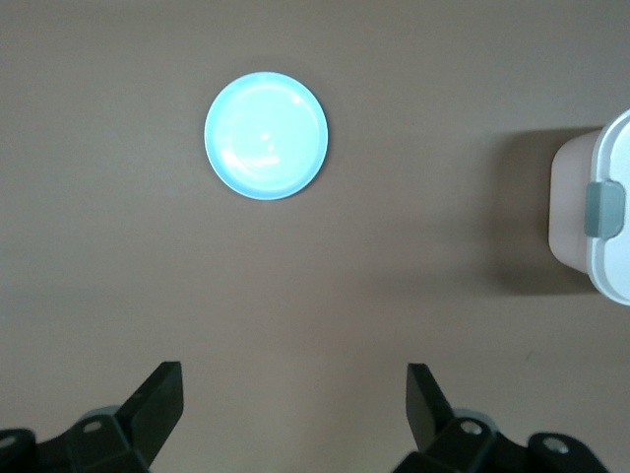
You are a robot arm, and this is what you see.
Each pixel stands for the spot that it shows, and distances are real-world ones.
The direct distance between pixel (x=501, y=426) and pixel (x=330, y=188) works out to 49.4cm.
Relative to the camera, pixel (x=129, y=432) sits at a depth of 11.2cm.
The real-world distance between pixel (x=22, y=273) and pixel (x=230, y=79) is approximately 46.6cm.
